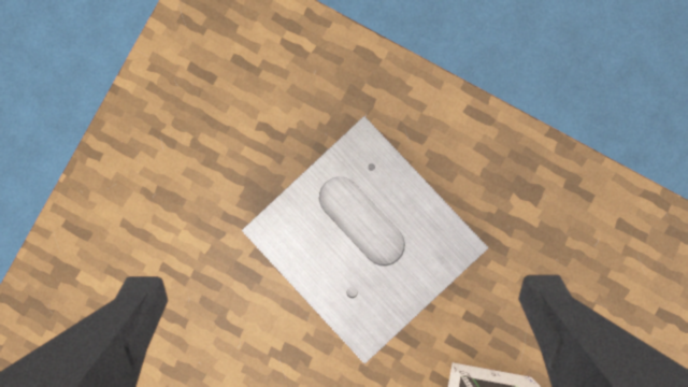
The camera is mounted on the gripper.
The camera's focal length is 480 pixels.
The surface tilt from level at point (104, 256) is 0 degrees.
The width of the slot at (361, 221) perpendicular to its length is 4.1 centimeters.
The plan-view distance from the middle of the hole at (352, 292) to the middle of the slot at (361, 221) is 7.0 centimeters.
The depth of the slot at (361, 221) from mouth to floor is 1.1 centimeters.
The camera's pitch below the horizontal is 88 degrees.
